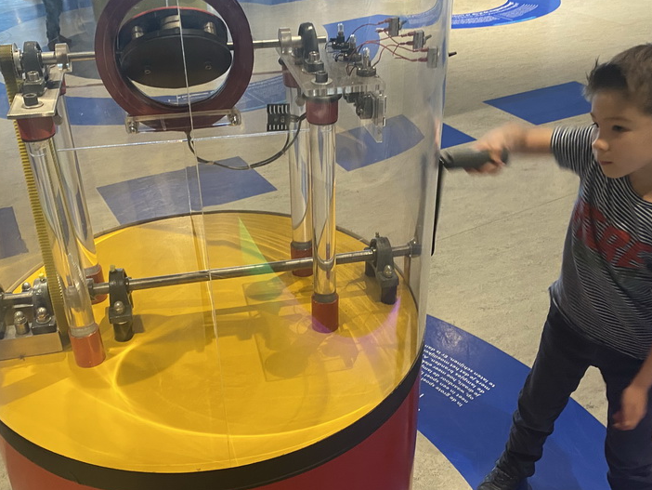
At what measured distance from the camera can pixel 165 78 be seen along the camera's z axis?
0.98 m

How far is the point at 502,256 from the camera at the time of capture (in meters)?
2.55

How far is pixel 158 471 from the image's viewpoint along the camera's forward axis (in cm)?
85

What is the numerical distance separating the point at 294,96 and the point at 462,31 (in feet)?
14.8

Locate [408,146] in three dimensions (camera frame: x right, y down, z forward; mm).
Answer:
(131, -157, 1179)

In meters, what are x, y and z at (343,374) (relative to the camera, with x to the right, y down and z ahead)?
(0.02, 0.19, 1.04)

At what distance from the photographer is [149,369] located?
1.03 m

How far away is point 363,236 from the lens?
134 cm

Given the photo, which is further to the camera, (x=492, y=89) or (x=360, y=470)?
(x=492, y=89)

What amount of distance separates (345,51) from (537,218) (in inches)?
73.3

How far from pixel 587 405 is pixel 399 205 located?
96 cm

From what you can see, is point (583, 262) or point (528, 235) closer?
point (583, 262)

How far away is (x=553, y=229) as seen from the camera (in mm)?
2711

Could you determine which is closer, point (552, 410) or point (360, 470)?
point (360, 470)

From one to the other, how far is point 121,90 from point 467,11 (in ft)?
17.3

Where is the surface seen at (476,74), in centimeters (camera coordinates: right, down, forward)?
(89, -99, 435)

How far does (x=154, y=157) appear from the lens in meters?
1.17

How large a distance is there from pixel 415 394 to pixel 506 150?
0.43 meters

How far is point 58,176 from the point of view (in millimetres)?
915

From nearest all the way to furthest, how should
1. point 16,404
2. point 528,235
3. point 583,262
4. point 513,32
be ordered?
1. point 16,404
2. point 583,262
3. point 528,235
4. point 513,32

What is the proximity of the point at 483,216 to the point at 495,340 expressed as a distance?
2.64 feet

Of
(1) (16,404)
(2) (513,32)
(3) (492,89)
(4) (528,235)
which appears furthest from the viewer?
(2) (513,32)

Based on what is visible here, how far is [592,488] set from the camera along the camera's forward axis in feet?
5.36
